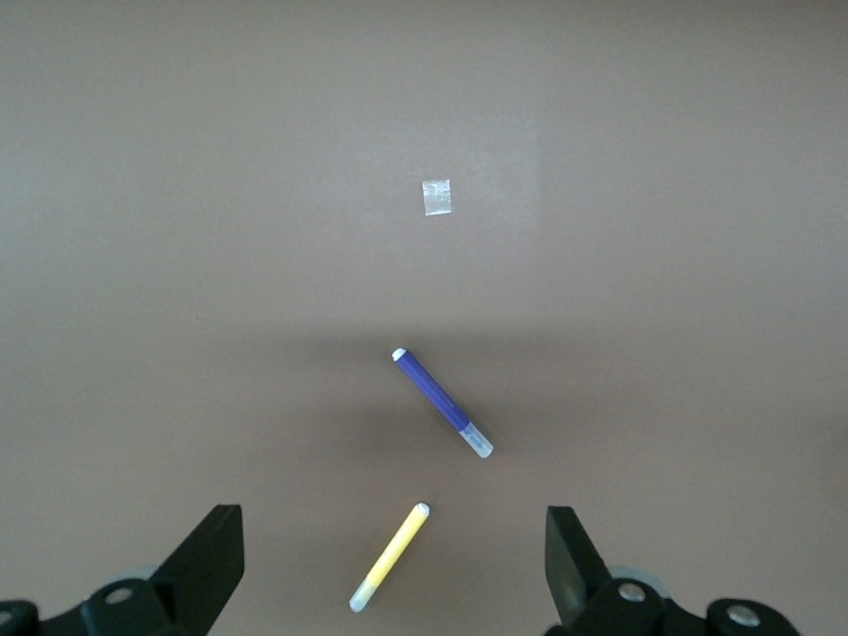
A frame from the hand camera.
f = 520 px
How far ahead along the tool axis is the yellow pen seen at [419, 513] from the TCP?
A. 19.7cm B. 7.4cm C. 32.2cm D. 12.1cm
C.
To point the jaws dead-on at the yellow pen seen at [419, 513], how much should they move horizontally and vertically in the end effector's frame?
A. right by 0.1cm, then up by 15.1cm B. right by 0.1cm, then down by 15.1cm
B.
